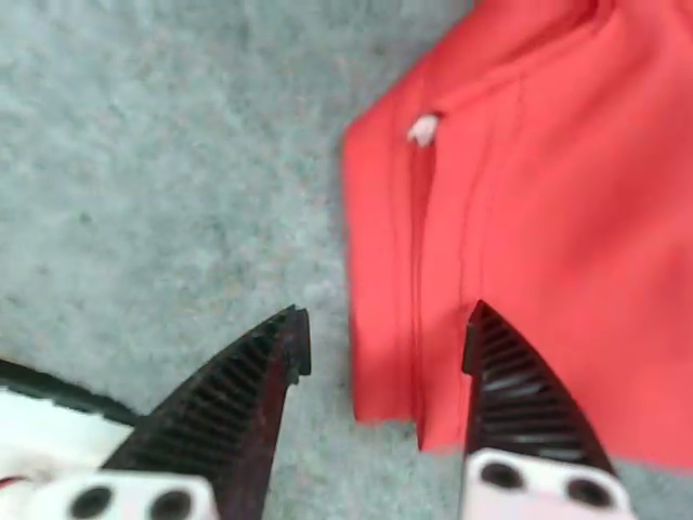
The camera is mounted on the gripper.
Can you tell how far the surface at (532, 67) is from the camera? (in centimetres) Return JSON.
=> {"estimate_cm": 10.3}
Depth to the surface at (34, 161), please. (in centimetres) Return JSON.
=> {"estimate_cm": 11.6}
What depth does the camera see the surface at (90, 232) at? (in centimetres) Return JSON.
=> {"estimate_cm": 12.5}
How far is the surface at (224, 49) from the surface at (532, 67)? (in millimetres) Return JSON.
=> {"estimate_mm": 64}
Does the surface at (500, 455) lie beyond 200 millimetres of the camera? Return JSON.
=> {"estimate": false}
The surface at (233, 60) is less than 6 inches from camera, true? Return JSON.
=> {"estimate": true}
